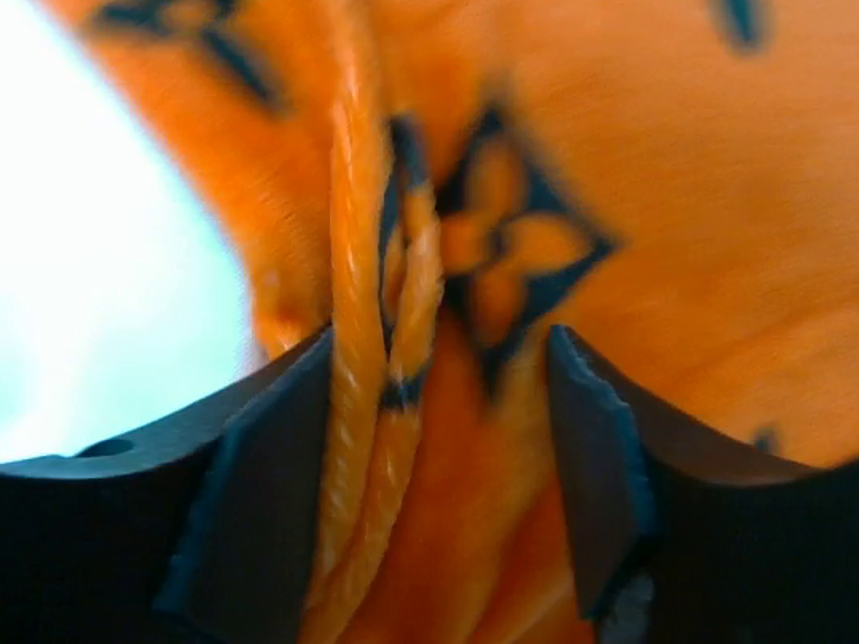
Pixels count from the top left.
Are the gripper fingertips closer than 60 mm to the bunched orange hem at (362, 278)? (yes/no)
Yes
